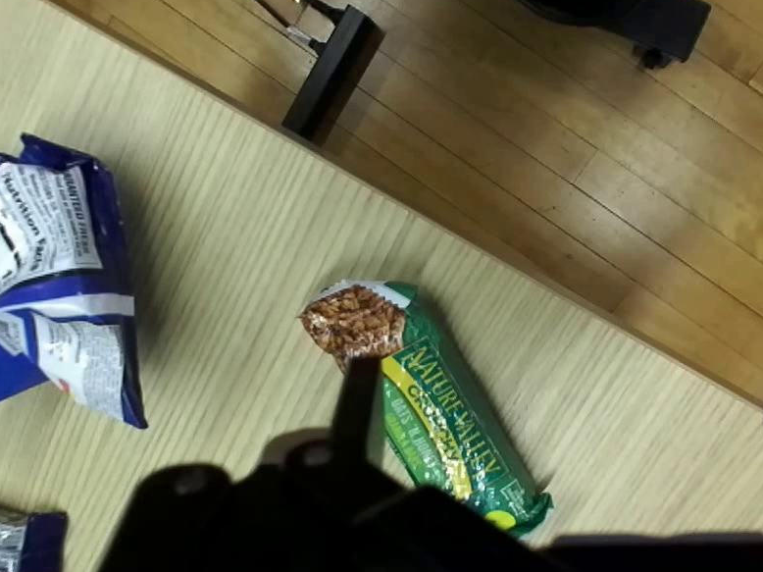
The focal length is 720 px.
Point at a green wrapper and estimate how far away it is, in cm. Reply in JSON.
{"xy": [368, 319], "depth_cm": 28.9}
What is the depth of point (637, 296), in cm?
101.1
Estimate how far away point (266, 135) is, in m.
0.305
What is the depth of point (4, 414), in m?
0.342
